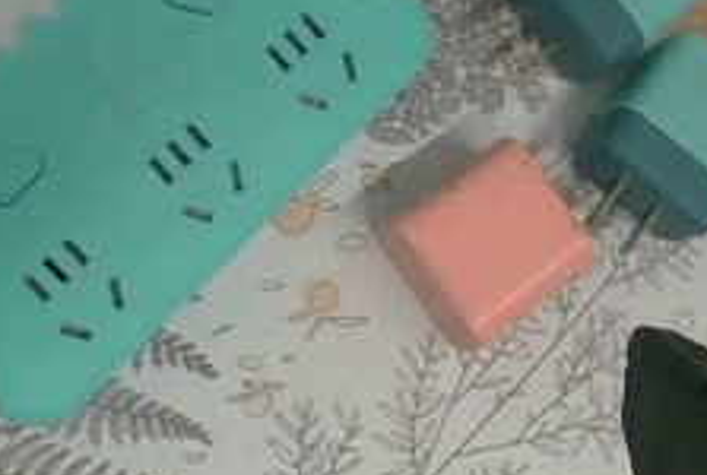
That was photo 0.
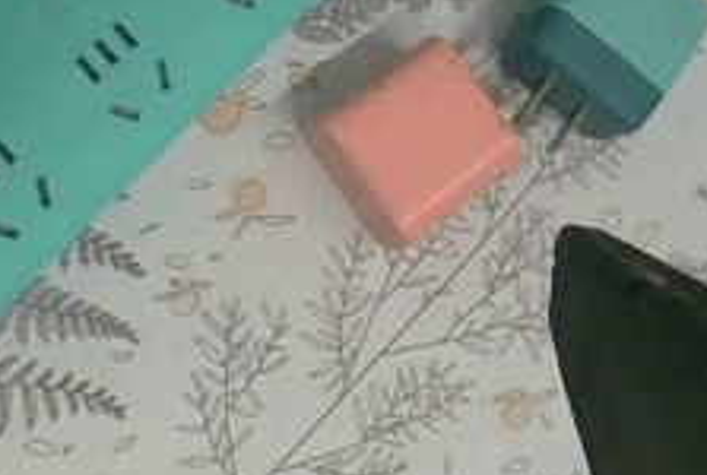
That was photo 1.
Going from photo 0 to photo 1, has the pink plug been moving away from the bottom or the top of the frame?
The bottom
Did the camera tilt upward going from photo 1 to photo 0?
Yes
